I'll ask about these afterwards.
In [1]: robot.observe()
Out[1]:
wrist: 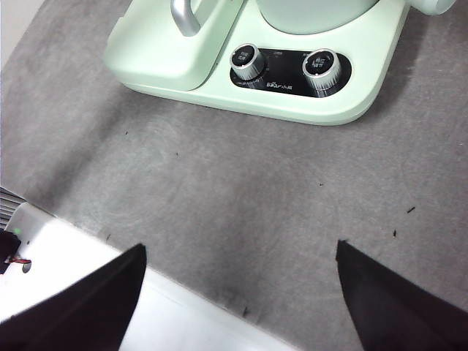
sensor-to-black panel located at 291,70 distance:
33.9 cm
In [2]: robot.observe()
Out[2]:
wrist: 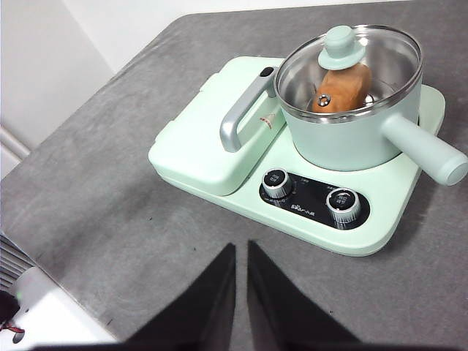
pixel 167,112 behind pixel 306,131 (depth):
35.0 cm
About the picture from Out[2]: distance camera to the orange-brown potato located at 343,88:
36.1 cm
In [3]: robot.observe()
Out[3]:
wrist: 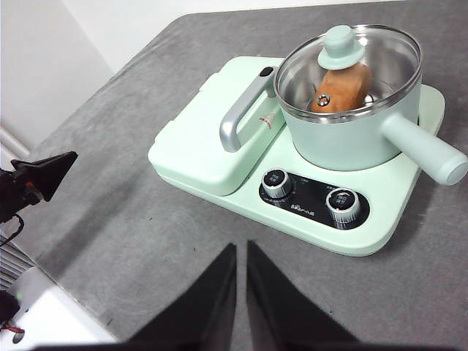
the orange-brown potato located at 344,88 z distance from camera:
36.1 cm
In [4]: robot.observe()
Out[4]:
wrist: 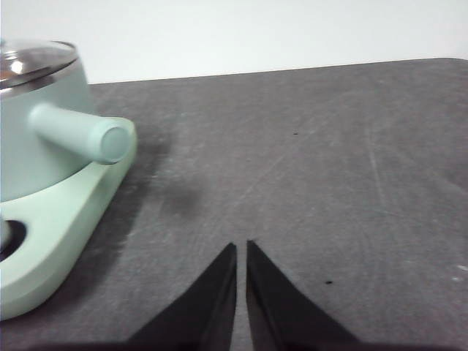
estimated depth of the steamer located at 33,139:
25.8 cm
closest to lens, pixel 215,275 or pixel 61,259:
pixel 215,275
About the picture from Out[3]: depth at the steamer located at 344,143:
35.3 cm
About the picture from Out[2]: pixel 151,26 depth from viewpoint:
118.8 cm
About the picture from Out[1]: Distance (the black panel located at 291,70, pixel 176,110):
19.7 cm
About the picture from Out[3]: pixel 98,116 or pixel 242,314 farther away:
pixel 98,116
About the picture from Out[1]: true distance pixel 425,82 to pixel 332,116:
11.0 cm
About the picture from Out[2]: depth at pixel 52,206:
64.5 cm
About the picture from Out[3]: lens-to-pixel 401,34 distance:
36.3 cm
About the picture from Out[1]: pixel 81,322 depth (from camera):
8.3 cm
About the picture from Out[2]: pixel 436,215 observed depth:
37.6 cm
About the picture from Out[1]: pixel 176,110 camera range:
47.3 cm
